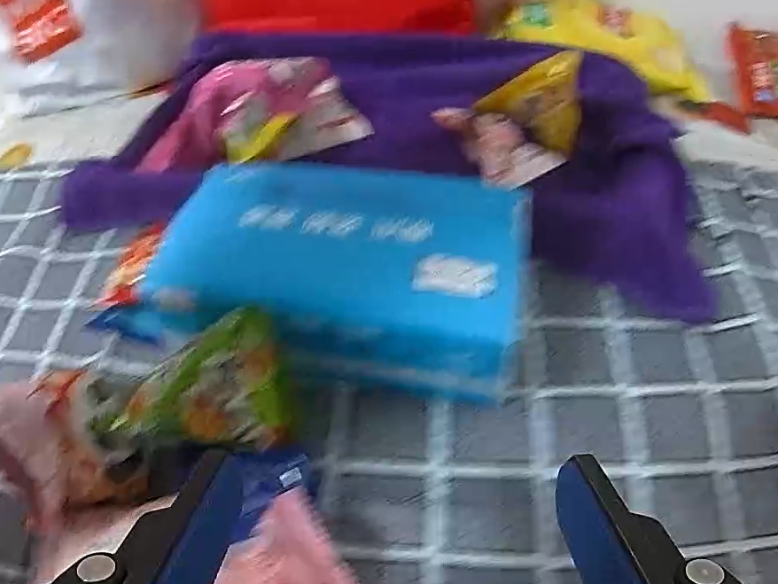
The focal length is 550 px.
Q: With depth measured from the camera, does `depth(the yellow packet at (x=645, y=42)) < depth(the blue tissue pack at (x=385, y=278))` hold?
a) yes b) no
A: b)
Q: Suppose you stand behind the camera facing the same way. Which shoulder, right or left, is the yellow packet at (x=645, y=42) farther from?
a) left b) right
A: a)
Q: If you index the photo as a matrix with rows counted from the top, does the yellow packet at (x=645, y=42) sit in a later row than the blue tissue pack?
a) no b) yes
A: a)
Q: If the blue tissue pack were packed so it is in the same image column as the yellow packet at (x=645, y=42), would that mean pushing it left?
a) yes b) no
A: b)
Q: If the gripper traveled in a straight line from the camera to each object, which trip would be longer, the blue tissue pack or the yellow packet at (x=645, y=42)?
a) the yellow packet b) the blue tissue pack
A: a)
